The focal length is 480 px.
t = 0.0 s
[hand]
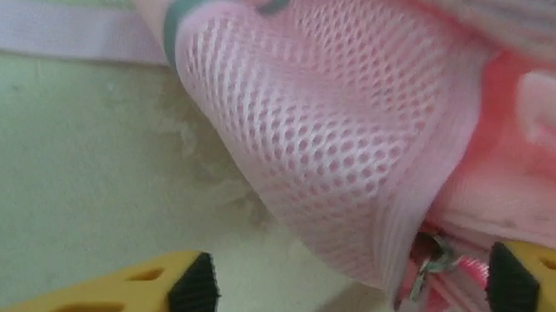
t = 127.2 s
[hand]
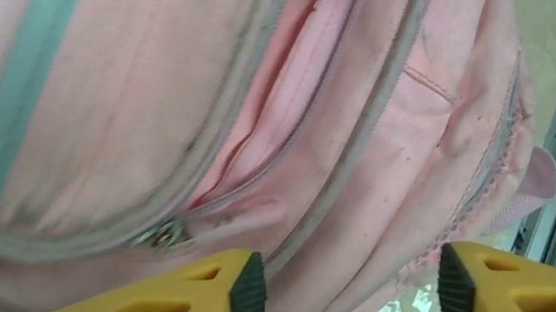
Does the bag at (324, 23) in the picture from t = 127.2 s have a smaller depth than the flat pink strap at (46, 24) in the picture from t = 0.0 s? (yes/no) yes
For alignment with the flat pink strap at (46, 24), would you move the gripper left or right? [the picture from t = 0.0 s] left
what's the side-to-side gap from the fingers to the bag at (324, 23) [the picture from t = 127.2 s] 8 millimeters to the left
